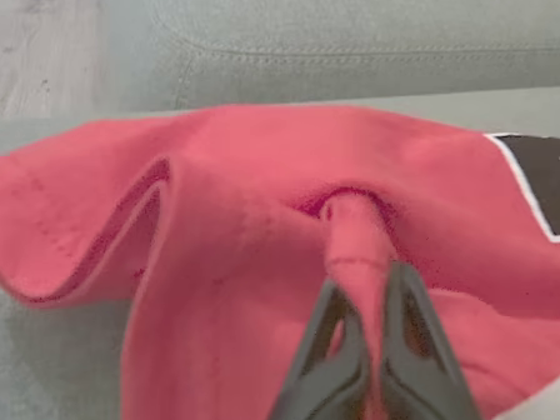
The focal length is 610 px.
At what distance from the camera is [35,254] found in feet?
0.518

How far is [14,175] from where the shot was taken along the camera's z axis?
0.171 m

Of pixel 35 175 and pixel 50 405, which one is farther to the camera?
pixel 35 175

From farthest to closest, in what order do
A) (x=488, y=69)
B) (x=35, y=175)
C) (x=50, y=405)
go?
1. (x=488, y=69)
2. (x=35, y=175)
3. (x=50, y=405)

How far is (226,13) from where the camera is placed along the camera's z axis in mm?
463

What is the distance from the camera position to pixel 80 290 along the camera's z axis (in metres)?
0.151

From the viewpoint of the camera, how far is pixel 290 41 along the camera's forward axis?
44.6 centimetres

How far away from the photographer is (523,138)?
18.2 centimetres

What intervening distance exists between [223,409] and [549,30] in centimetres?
47.6

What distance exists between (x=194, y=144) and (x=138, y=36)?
1.190 feet

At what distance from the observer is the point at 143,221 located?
0.145 meters

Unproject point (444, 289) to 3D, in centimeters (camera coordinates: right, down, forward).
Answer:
(4.0, 1.9, 14.5)

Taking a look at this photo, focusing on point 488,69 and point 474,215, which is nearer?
point 474,215

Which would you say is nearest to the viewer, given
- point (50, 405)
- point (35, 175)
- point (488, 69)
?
point (50, 405)

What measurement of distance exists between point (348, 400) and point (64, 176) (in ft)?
0.386

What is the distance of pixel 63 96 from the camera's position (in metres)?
1.043

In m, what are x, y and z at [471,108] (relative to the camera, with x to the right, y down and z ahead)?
(0.098, -0.052, 0.305)

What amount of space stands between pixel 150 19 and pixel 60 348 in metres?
0.380

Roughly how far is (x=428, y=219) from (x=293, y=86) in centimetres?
31.0

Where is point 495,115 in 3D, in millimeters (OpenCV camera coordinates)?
(107, -47, 295)

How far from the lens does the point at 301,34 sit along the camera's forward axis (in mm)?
451
